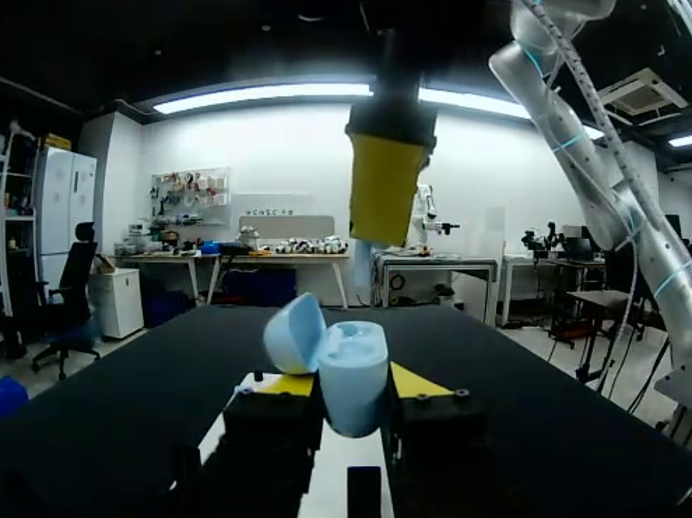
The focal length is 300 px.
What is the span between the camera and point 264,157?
10.194 feet

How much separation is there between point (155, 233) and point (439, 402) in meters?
3.722

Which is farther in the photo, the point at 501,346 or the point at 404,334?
the point at 404,334

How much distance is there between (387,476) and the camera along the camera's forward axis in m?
0.180

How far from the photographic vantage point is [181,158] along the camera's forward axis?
310.3 cm

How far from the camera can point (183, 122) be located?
3088 mm

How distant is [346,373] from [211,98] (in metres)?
3.389

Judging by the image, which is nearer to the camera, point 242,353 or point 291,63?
point 242,353

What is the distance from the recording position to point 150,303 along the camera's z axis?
2.500 meters

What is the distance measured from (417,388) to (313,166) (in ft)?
10.584

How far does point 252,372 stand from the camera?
37.3 centimetres

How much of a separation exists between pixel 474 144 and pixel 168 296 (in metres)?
3.795

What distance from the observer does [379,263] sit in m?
2.441

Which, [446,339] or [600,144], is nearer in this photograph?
[446,339]

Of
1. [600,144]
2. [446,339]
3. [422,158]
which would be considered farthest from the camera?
[600,144]

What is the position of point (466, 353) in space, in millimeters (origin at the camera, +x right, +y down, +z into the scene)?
(191, 153, 427)

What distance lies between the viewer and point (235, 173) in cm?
311.1

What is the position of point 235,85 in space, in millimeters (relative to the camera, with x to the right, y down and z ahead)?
(-1244, -1908, 2694)

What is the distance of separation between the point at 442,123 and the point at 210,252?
2926mm

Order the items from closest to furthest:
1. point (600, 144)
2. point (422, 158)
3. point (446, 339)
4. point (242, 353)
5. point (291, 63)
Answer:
point (422, 158) → point (242, 353) → point (446, 339) → point (291, 63) → point (600, 144)

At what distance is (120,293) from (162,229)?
123.7 centimetres

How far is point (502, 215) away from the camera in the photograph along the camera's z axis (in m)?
2.581

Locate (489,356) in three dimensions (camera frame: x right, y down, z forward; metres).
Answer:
(0.225, 0.155, 0.407)
